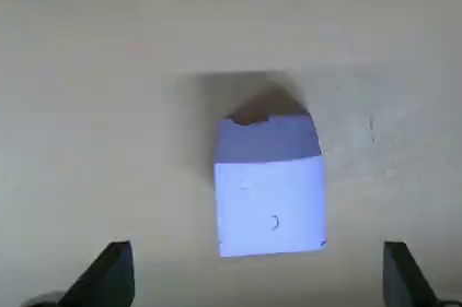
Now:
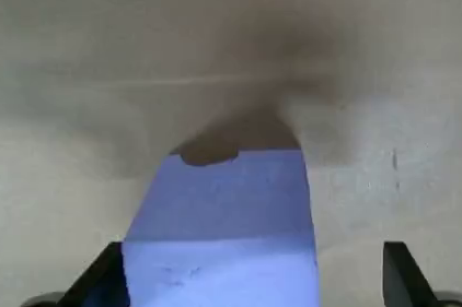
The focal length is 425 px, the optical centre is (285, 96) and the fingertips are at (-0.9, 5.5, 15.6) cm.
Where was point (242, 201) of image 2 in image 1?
[279, 144]
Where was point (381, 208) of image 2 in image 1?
[363, 154]
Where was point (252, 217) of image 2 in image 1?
[288, 152]
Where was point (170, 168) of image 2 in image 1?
[227, 127]
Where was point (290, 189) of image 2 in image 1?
[307, 137]
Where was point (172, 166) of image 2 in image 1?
[228, 126]
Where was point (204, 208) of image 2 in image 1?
[256, 148]
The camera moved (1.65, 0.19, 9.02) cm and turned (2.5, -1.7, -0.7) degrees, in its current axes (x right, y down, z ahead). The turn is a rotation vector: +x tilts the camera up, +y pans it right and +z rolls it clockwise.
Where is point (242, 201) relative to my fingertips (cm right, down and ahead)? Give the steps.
In image 1: (279, 144)
Lens distortion: small
With the camera's turn undone = (279, 144) rotated by (-2.5, 1.7, 0.7) degrees = (291, 163)
Disparity in x = 291 − 242 = 49 px
Pixels from centre = 291 − 285 = 6 px
Depth = (focal length × move right − pixels from centre × move ahead) / disparity = (425 × 1.65 − 6 × 9.02) / 49 = (701.25 − 54.12) / 49 = 647.13 / 49 = 13.2 cm
Right of the camera = (x − centre x) × depth / focal length = (242 − 285) × 13.2 / 425 = -1.3 cm
Down from the camera = (y − centre y) × depth / focal length = (201 − 96) × 13.2 / 425 = 3.3 cm
Offset = (right, down, depth) − fingertips = (-1.3, 3.3, 13.2) − (-0.9, 5.5, 15.6) = (-0.4, -2.2, -2.4) cm
Between the fingers? no
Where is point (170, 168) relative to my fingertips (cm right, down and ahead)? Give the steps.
In image 1: (227, 127)
Lens distortion: small
With the camera's turn undone = (227, 127) rotated by (-2.5, 1.7, 0.7) degrees = (239, 145)
Disparity in x = 239 − 170 = 69 px
Pixels from centre = 239 − 285 = -46 px
Depth = (focal length × move right − pixels from centre × move ahead) / disparity = (425 × 1.65 − (-46) × 9.02) / 69 = (701.25 − (-414.92)) / 69 = 1116.17 / 69 = 16.2 cm
Right of the camera = (x − centre x) × depth / focal length = (170 − 285) × 16.2 / 425 = -4.4 cm
Down from the camera = (y − centre y) × depth / focal length = (168 − 96) × 16.2 / 425 = 2.7 cm
Offset = (right, down, depth) − fingertips = (-4.4, 2.7, 16.2) − (-0.9, 5.5, 15.6) = (-3.5, -2.8, 0.6) cm
Between the fingers? no
